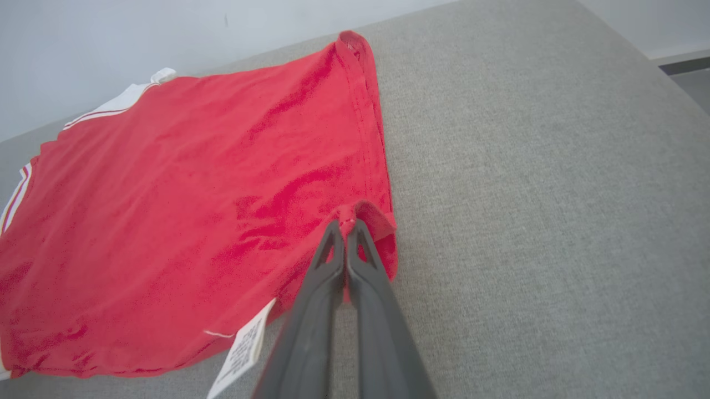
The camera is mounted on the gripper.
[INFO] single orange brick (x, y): Not in this picture.
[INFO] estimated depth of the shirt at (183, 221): 0.219 m.
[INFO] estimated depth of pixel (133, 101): 0.335 m.
